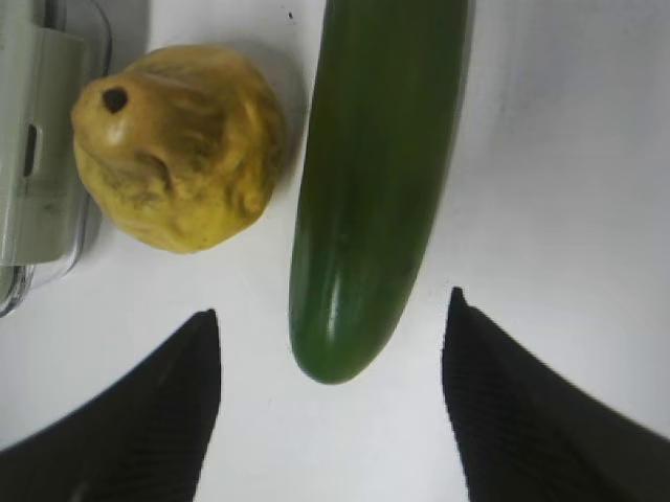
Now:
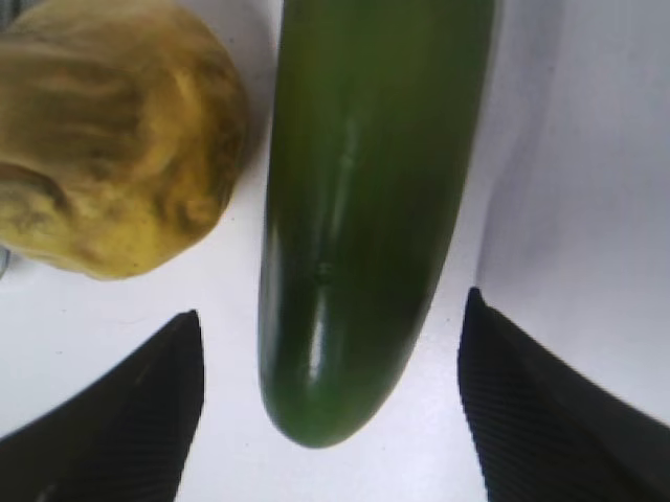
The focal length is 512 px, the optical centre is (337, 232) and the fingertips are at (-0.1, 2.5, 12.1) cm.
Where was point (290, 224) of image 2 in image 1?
[320, 206]
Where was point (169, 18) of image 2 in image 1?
[241, 66]
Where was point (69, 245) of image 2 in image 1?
[166, 219]
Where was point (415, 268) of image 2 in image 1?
[406, 241]
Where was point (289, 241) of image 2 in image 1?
[319, 218]
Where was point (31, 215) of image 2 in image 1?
[147, 195]
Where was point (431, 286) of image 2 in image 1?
[418, 259]
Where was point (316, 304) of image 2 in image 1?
[337, 264]
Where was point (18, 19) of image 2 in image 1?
[142, 64]
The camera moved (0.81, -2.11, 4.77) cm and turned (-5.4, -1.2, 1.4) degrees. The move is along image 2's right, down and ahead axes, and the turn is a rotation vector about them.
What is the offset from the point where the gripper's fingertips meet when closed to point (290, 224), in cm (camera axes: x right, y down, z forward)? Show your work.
Match in image 1: (320, 206)
Lens distortion: small
Without the rotation = (320, 206) rotated by (5.4, 1.2, -1.4) degrees = (329, 158)
Disparity in y = 158 - 224 = -66 px
Pixels from centre = 158 - 232 = -74 px
Depth = (focal length × move down - pixels from centre × move ahead) / disparity = (512 × (-2.11) - (-74) × 4.77) / (-66) = (-1080.32 - (-352.98)) / (-66) = -727.34 / (-66) = 11.0 cm
Right of the camera = (x - centre x) × depth / focal length = (290 - 337) × 11.0 / 512 = -1.0 cm
Down from the camera = (y - centre y) × depth / focal length = (224 - 232) × 11.0 / 512 = -0.2 cm
From the fingertips = (right, down, depth) - fingertips = (-1.0, -0.2, 11.0) - (-0.1, 2.5, 12.1) = (-0.9, -2.7, -1.1) cm
If I closed now, would that point be between the fingertips? no
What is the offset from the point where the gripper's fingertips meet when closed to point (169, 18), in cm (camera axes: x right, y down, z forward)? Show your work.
Match in image 1: (241, 66)
Lens distortion: small
Without the rotation = (241, 66) rotated by (5.4, 1.2, -1.4) degrees = (244, 14)
Disparity in x = 244 - 169 = 75 px
Pixels from centre = 244 - 337 = -93 px
Depth = (focal length × move right - pixels from centre × move ahead) / disparity = (512 × 0.81 - (-93) × 4.77) / 75 = (414.72 - (-443.61)) / 75 = 858.33 / 75 = 11.4 cm
Right of the camera = (x - centre x) × depth / focal length = (169 - 337) × 11.4 / 512 = -3.7 cm
Down from the camera = (y - centre y) × depth / focal length = (18 - 232) × 11.4 / 512 = -4.8 cm
From the fingertips = (right, down, depth) - fingertips = (-3.7, -4.8, 11.4) - (-0.1, 2.5, 12.1) = (-3.6, -7.3, -0.7) cm
If I closed now, would that point be between the fingertips? no
